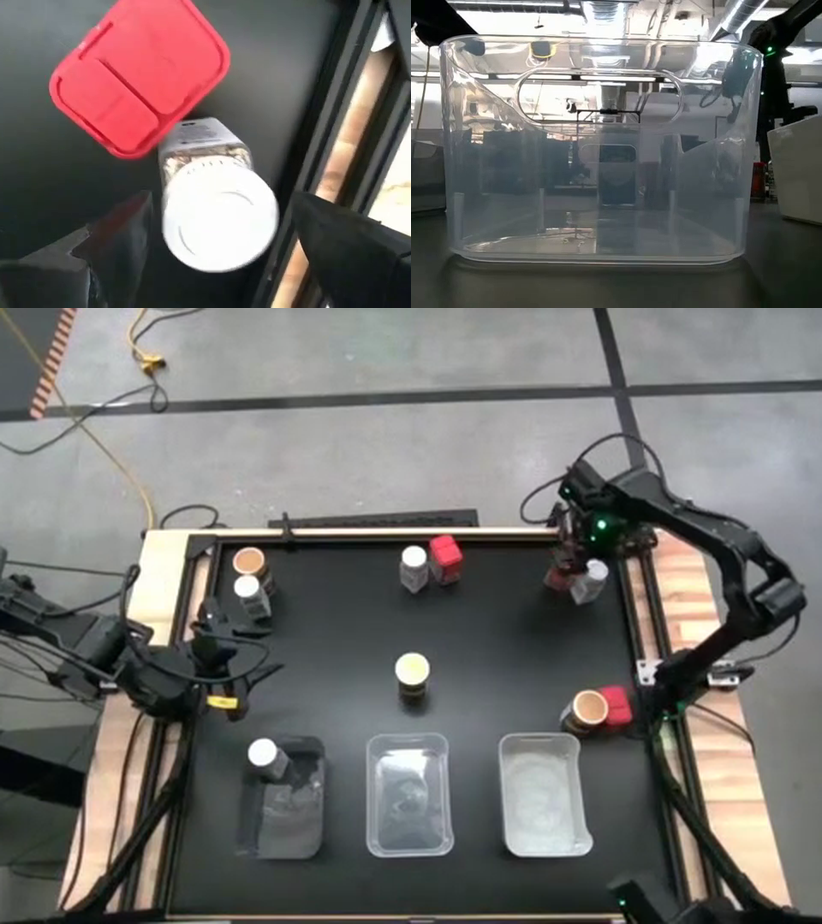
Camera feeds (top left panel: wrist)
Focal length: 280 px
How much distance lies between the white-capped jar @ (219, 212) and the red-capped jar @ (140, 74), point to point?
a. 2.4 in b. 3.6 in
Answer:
a
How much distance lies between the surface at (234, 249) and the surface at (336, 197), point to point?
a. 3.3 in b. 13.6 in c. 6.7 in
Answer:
c
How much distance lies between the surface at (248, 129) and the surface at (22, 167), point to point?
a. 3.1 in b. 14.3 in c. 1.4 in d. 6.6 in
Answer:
d
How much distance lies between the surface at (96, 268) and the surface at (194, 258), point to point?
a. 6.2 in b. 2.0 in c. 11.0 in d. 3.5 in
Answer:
b
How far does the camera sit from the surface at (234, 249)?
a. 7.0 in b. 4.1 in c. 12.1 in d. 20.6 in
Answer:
b
